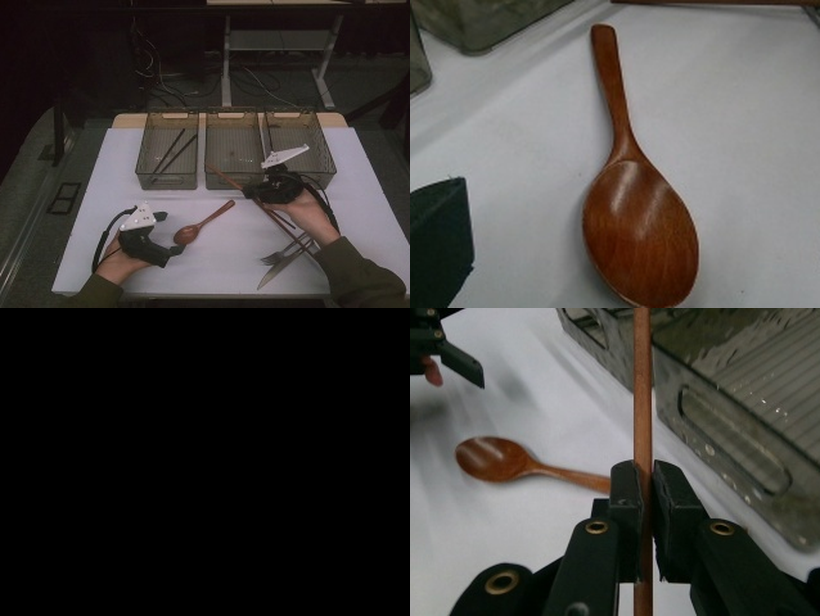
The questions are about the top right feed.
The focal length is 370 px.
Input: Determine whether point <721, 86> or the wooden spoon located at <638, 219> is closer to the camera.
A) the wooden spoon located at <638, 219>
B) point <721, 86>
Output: A) the wooden spoon located at <638, 219>
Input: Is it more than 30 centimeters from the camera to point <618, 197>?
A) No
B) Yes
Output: A) No
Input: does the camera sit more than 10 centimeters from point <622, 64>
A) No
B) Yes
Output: B) Yes
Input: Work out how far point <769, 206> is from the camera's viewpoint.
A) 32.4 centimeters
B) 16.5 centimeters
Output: B) 16.5 centimeters
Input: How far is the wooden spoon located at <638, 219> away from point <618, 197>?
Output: 1.2 centimeters
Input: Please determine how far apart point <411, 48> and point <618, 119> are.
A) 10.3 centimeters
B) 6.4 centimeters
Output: A) 10.3 centimeters
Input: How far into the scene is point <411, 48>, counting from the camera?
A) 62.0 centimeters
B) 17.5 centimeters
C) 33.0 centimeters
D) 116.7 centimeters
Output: B) 17.5 centimeters
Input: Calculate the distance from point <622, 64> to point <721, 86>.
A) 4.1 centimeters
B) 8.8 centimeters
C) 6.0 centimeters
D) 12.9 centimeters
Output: C) 6.0 centimeters
